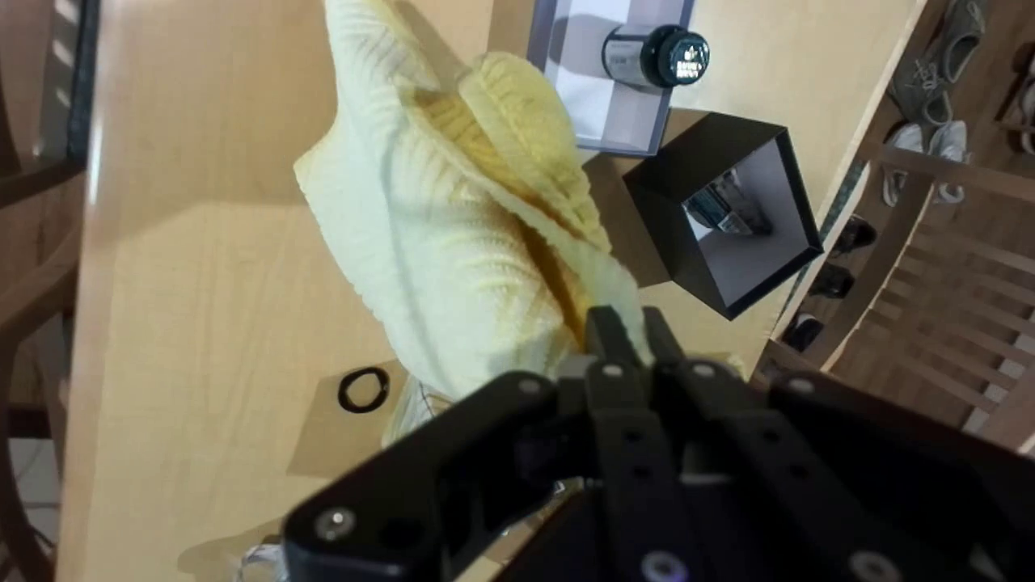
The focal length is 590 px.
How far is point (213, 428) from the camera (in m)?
0.57
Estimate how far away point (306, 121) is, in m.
0.49
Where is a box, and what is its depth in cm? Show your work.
Position in the image: (728, 267)
Endpoints: (679, 135), (783, 280)
Apparent span = sqrt((783 - 679)**2 + (280 - 135)**2) = 178 px
Real span ~ 18.4 cm
Depth = focal length * real span / apparent span = 590 * 18.4 / 178 = 61.0 cm
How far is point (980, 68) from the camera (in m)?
1.73
